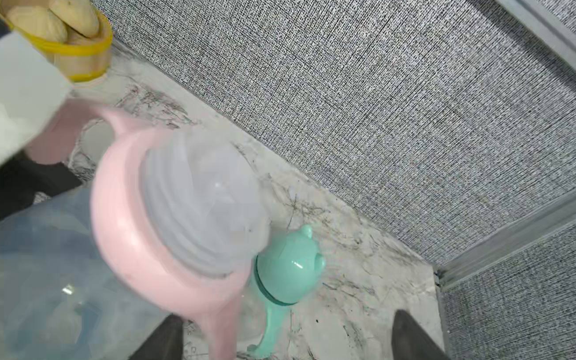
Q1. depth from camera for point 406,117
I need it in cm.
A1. 56.2 centimetres

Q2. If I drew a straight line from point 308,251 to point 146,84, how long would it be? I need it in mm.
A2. 495 millimetres

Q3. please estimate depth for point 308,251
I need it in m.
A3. 0.316 metres

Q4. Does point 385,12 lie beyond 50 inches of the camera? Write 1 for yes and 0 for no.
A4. 0

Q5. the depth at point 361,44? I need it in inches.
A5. 20.6 inches

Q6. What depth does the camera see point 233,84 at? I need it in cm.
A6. 63.3 centimetres

